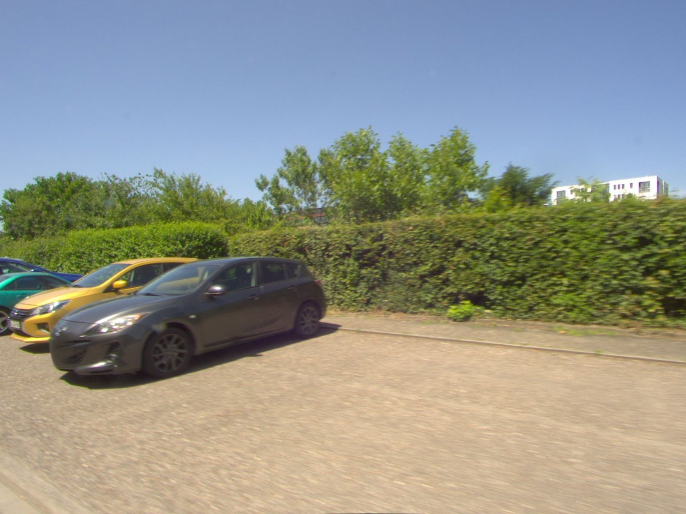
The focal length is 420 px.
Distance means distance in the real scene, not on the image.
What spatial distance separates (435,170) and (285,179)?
5055 millimetres

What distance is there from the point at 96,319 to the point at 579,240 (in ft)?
24.1

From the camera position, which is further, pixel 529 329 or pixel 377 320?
pixel 377 320

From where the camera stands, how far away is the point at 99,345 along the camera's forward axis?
4.99m

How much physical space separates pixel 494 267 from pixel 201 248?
1009cm

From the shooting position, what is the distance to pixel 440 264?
8655mm

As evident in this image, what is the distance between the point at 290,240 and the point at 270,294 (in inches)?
189

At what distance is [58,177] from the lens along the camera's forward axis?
43.2m

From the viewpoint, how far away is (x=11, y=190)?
43475 mm

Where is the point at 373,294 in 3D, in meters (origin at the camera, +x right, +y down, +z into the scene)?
(0.72, 0.86, 9.92)

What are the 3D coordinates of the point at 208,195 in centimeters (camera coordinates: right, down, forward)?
(-651, -289, 2105)

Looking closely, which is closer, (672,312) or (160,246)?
(672,312)

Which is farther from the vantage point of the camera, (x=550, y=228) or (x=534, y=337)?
(x=550, y=228)

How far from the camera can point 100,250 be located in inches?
667

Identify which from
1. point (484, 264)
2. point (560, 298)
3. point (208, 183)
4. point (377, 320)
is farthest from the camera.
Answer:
point (208, 183)

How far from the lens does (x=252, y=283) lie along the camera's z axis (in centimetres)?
823

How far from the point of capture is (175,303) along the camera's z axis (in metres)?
5.76

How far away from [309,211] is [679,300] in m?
9.18

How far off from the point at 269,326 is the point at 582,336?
508 cm

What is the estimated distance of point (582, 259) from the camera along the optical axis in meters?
7.06

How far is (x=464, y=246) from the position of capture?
330 inches

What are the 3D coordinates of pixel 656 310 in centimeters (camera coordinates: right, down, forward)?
(510, 83, 651)

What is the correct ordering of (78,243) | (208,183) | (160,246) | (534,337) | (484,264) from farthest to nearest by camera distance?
(208,183) > (78,243) > (160,246) > (484,264) > (534,337)
